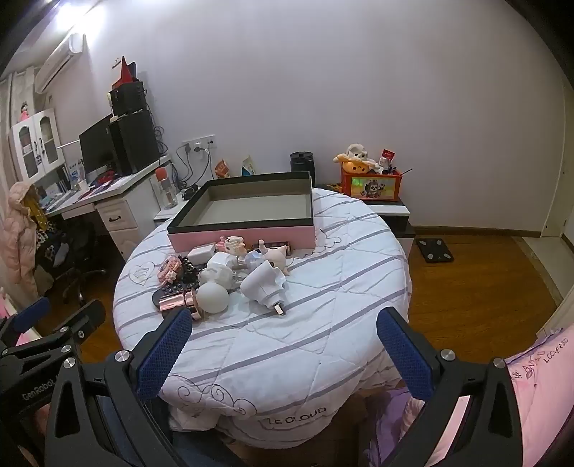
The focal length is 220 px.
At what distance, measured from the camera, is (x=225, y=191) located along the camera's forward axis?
22.68 inches

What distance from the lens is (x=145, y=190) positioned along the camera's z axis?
110.1 centimetres

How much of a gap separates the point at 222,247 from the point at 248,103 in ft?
3.631

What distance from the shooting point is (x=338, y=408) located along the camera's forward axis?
8.64 inches

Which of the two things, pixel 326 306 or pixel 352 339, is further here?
pixel 326 306

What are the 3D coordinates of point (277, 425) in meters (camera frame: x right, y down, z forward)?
(-0.006, 0.222, 0.208)

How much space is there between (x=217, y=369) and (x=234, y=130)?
4.329 ft

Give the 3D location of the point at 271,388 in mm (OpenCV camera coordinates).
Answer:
(-13, 154, 204)

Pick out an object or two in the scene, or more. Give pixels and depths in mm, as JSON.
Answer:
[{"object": "worktop", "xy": [323, 323], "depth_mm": 264}, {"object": "orange toy box", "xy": [371, 185], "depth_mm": 1091}]

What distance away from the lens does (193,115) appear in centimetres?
114.6

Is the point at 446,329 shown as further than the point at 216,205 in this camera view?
Yes

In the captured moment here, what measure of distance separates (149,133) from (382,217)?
4.900 feet

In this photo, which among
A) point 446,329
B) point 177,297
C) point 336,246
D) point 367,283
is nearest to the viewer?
point 177,297

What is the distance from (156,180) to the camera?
1.178 meters

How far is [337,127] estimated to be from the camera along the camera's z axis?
3.718 feet

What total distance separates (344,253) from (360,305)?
108 mm

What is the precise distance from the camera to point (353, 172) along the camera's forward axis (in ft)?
3.432

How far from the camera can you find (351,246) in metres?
0.376
